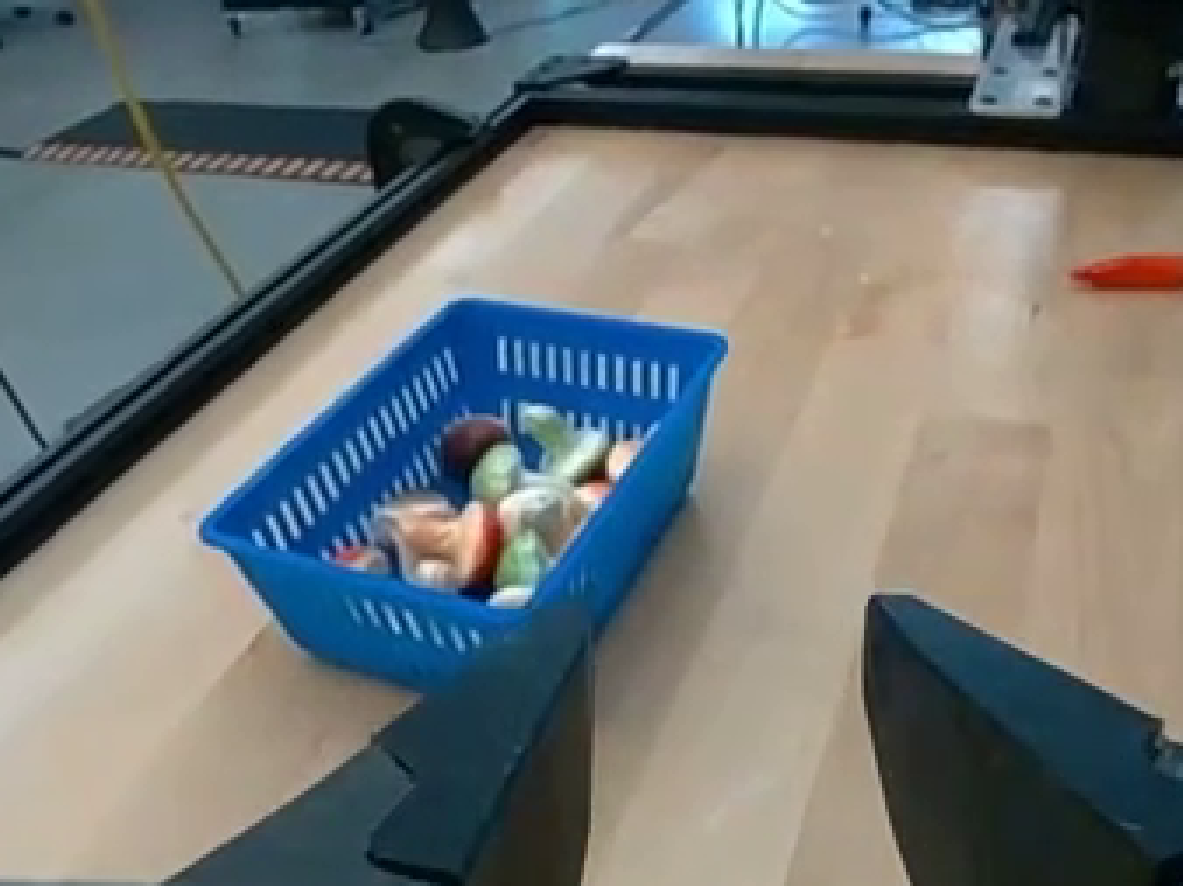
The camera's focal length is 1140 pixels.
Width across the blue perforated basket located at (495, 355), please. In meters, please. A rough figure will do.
Best guess: 0.16 m.
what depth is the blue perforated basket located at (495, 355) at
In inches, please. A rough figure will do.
17 in from the camera.
